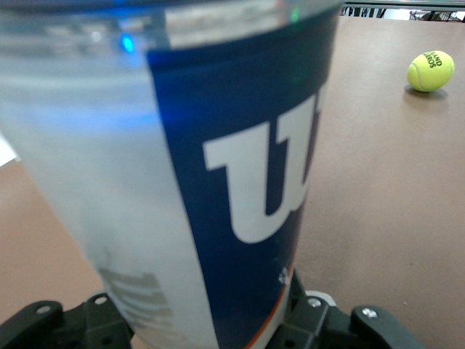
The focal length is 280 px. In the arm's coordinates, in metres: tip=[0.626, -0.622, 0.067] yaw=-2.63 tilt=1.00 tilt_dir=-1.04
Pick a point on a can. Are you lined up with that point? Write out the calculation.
Can: pixel (218, 145)
Where the gripper would land, going straight down: (224, 333)
Error right in the image ≈ 0.011 m (as if seen from straight overhead; perspective puts the point's pixel left of the landing spot)
Error up in the image ≈ -0.034 m (as if seen from straight overhead; perspective puts the point's pixel above the landing spot)
Image right, in the arm's axes = (cos(yaw), sin(yaw)) = (cos(-2.63), sin(-2.63)) = (-0.872, -0.490)
Image up, in the arm's axes = (-sin(yaw), cos(yaw)) = (0.490, -0.872)
Move = error right × image right + error up × image up = 0.011 × (-0.872, -0.490) + (-0.034) × (0.490, -0.872) = (-0.026, 0.024) m
Goal = tip + move = (0.626, -0.622) + (-0.026, 0.024) = (0.600, -0.598) m
Length of the move = √((-0.026)² + 0.024²) = 0.035 m
Lined up (within 0.02 m)? 0.035 ≥ 0.02, so no
